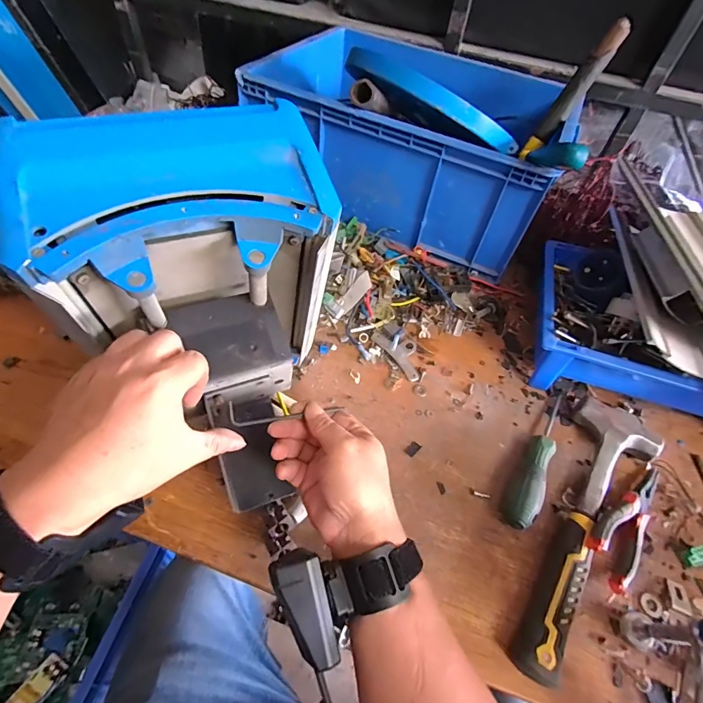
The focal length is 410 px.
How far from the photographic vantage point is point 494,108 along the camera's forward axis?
0.706 meters

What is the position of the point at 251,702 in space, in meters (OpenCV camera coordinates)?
(-0.109, 0.382, 0.443)

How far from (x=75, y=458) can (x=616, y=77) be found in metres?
0.964

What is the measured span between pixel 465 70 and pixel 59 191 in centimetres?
71.9

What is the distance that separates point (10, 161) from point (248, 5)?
2.750 ft

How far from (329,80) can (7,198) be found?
2.265 ft

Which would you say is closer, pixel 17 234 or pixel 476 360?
pixel 17 234

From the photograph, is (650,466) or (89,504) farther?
(650,466)

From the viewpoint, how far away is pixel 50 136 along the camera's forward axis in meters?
0.279

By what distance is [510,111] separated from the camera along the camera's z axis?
2.289 ft

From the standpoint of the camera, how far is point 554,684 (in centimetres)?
33.2

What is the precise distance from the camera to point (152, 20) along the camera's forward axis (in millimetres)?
1302

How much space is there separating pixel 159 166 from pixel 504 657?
0.492 m

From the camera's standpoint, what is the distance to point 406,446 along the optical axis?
46.4cm

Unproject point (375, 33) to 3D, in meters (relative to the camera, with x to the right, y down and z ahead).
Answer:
(0.047, -0.620, 0.794)

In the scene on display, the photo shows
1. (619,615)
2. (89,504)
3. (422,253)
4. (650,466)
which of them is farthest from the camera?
(422,253)

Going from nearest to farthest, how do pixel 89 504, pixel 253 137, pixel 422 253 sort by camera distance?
1. pixel 89 504
2. pixel 253 137
3. pixel 422 253

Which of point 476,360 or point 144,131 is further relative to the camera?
point 476,360

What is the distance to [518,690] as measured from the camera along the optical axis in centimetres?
34.5

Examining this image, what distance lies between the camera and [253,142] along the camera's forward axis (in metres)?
0.312

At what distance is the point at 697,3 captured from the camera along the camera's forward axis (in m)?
0.625

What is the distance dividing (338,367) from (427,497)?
0.188m

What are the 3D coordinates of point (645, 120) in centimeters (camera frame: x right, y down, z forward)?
(66.2, -52.1, 91.9)
